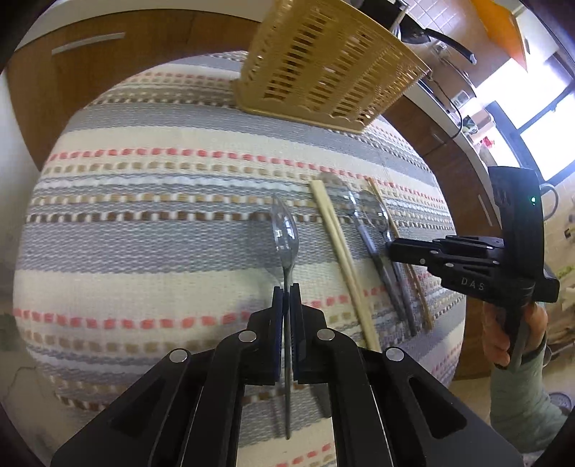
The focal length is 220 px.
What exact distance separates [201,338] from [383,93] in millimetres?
296

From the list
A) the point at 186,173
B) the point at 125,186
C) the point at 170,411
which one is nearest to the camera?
the point at 170,411

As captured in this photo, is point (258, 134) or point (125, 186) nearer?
point (125, 186)

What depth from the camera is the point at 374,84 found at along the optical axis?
18.5 centimetres

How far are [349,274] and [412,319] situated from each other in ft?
0.339

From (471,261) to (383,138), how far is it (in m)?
0.262

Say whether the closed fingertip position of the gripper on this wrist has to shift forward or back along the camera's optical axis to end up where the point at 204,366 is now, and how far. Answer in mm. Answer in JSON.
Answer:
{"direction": "back", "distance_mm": 63}

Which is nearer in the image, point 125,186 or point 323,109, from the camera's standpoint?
point 125,186

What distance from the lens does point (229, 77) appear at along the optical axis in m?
0.209

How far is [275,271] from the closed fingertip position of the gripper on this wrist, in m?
0.026

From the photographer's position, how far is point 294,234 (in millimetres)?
153

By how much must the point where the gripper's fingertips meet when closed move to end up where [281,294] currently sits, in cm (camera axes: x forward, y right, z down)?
(-1.4, -0.3, -0.4)

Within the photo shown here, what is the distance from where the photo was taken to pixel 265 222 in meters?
0.163

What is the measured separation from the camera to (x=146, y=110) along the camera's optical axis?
14.7 centimetres

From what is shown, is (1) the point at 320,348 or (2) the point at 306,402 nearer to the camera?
(1) the point at 320,348

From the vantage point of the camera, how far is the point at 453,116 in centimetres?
80.2

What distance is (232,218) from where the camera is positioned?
15.2 centimetres

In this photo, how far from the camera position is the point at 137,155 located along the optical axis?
13.3 cm

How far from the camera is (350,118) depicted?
0.789 ft

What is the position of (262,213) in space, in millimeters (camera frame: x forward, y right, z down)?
(164, -19, -19)

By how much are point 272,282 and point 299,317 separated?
57mm

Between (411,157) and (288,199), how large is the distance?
1.013ft

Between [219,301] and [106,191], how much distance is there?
0.369 ft

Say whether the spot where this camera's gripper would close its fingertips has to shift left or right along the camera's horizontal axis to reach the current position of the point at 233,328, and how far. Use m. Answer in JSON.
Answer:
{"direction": "left", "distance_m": 0.033}

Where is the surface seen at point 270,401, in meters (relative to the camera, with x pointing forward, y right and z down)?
(0.116, -0.011, 0.108)

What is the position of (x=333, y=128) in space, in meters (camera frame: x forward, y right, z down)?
(0.249, 0.058, -0.138)

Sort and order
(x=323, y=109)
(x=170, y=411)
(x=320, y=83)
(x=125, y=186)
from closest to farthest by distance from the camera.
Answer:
1. (x=170, y=411)
2. (x=125, y=186)
3. (x=320, y=83)
4. (x=323, y=109)
